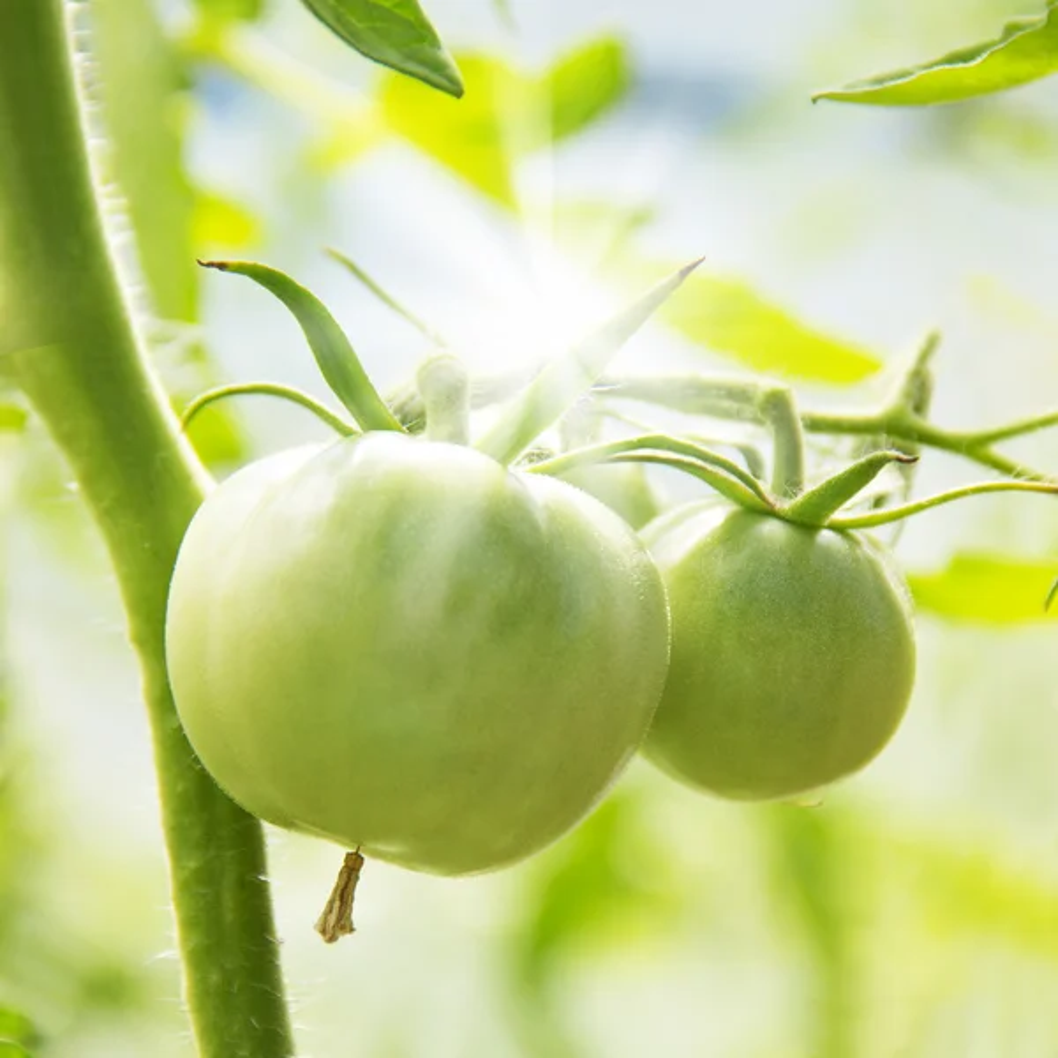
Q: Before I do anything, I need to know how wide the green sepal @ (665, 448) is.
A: 0.4 cm
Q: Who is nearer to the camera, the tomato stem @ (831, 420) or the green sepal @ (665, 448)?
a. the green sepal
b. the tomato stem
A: a. the green sepal
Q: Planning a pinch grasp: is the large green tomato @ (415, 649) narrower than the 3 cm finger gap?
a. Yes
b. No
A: b. No
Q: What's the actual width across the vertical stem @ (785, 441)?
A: 0.5 cm
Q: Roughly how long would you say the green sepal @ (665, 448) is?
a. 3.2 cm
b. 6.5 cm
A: a. 3.2 cm
